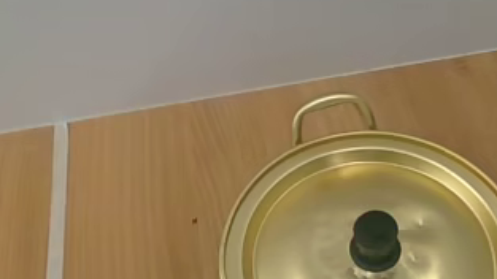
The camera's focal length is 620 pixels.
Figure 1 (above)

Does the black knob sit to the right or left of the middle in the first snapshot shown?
right
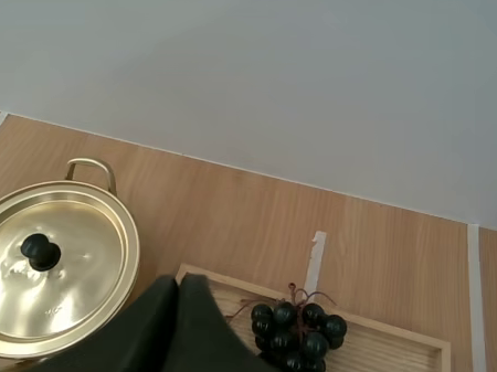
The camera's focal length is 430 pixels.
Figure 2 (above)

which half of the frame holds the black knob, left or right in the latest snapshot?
left
